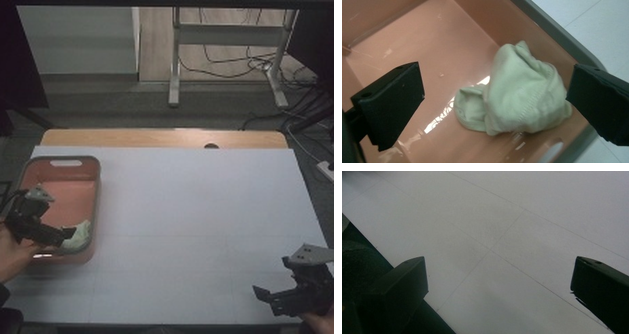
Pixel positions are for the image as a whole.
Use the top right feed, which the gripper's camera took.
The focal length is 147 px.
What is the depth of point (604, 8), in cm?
22.2
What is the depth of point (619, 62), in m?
0.20
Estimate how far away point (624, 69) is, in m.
0.19
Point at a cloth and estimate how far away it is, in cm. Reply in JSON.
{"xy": [521, 92], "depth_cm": 13.3}
